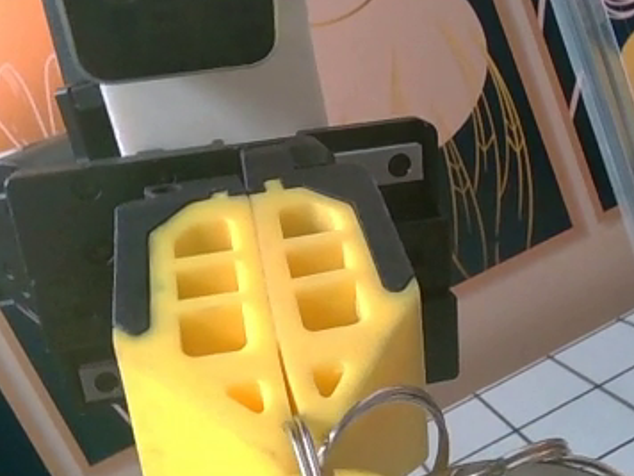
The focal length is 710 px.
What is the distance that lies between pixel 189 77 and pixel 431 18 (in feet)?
2.343

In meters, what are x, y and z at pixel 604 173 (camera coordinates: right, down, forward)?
(0.362, -0.081, 0.888)

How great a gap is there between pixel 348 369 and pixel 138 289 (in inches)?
1.55

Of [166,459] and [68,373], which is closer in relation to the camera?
[166,459]

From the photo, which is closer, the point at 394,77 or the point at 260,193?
the point at 260,193

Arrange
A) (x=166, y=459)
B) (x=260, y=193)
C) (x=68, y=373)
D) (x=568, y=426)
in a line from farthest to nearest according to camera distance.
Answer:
(x=568, y=426) > (x=68, y=373) > (x=260, y=193) > (x=166, y=459)

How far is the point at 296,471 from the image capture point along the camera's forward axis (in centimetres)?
9.3

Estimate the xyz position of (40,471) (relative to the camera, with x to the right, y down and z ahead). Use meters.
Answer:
(-0.318, 0.268, 0.797)

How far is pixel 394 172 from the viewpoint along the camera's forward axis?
0.581 ft

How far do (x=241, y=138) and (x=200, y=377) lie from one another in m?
0.079

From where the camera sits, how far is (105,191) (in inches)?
6.03

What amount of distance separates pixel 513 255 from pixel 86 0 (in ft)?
2.635

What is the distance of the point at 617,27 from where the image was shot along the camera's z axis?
2.680 feet

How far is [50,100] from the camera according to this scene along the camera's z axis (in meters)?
0.745

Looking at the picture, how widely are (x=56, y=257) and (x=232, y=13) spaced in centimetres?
6.5

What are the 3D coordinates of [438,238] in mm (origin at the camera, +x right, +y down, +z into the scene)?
(31, 0, 177)

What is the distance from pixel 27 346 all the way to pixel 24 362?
1.8cm

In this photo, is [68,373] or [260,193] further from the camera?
[68,373]

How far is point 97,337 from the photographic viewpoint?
0.164 m

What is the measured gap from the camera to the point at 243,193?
0.467 ft

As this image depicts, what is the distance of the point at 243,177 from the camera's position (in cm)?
15.4

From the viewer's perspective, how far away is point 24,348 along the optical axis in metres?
0.769

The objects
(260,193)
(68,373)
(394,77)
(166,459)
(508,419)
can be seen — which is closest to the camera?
(166,459)
